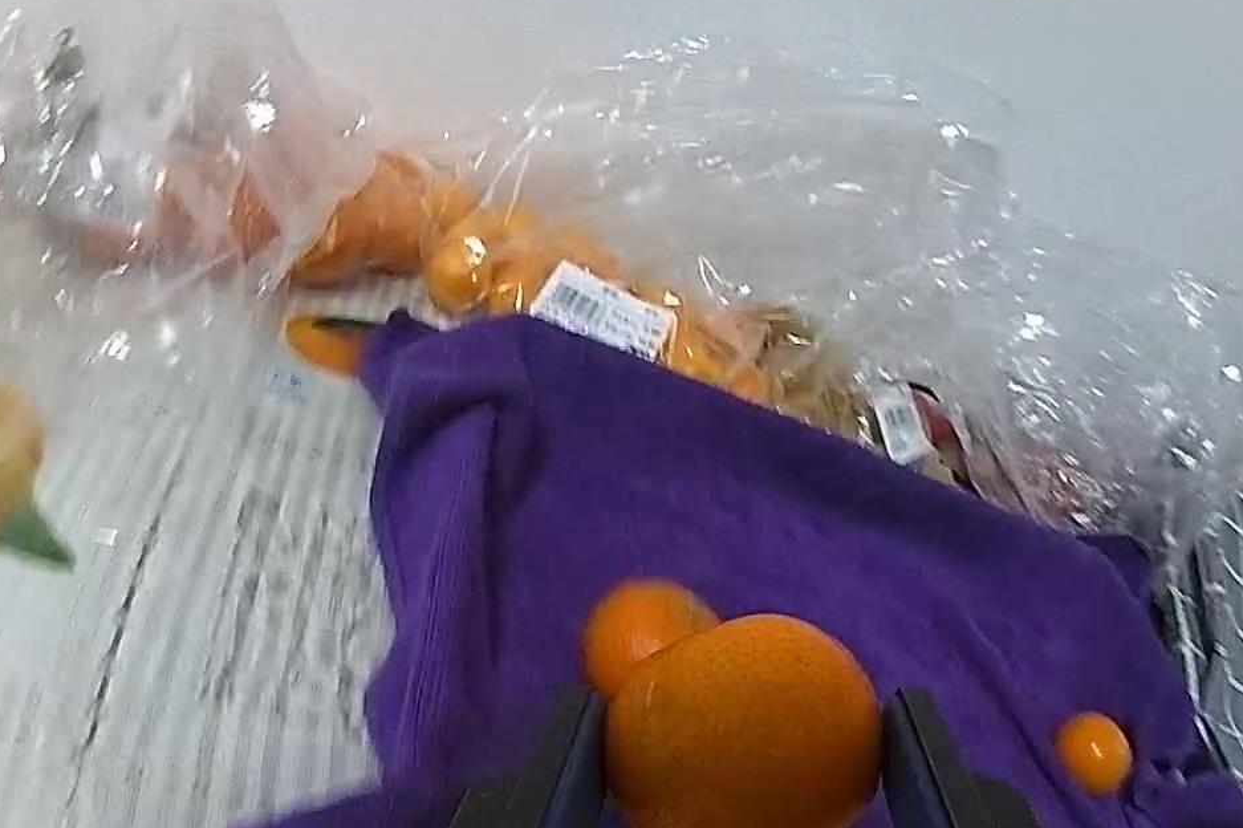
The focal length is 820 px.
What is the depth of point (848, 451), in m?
0.344
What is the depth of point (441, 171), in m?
0.327
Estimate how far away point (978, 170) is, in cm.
44.5
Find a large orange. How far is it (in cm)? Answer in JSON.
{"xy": [746, 747], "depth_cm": 10.4}
